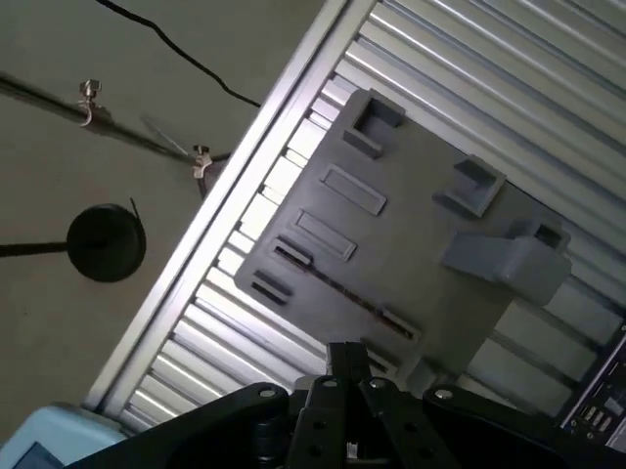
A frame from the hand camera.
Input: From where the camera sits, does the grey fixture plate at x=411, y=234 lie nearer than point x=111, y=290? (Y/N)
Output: Y
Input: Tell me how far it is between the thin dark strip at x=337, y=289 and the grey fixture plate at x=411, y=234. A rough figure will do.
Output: Around 79 mm, point to point.
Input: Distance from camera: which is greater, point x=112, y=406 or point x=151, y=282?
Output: Point x=151, y=282, it's more distant.
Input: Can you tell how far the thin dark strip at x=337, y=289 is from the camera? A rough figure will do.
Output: The camera is 338 mm from the thin dark strip at x=337, y=289.
